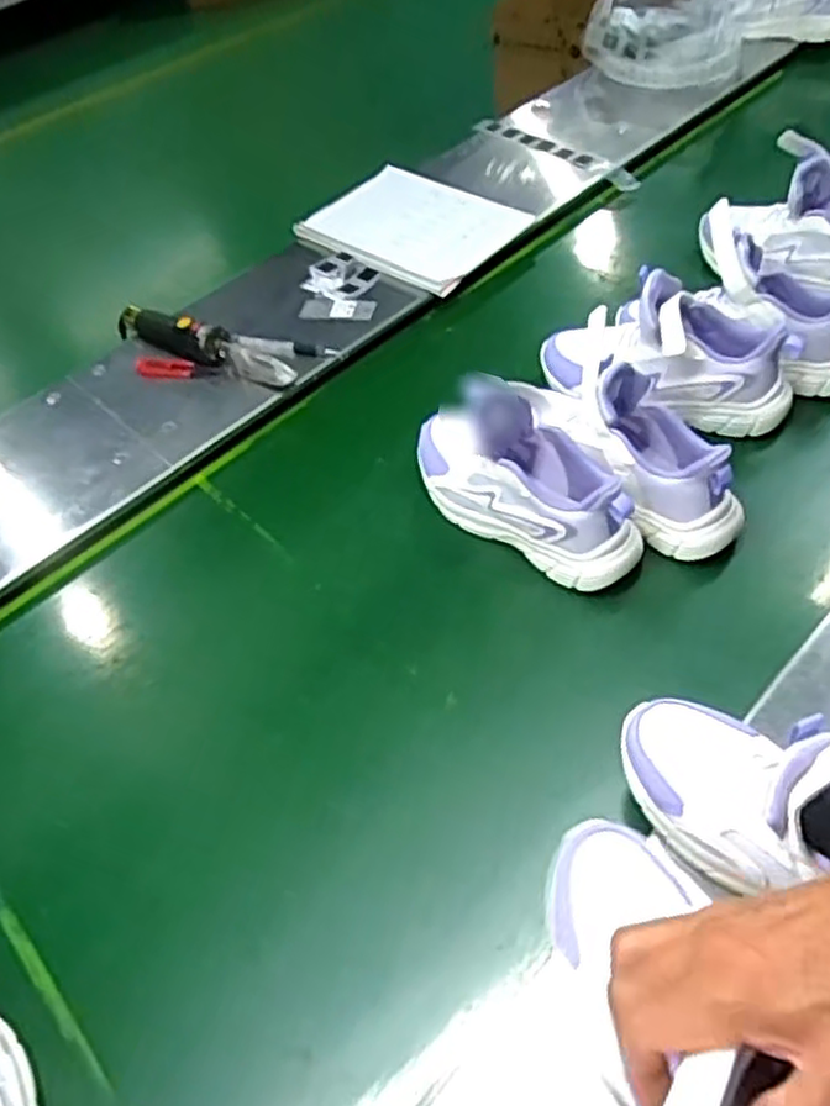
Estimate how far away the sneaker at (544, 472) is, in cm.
78.2
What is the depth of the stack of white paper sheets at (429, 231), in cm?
115.6
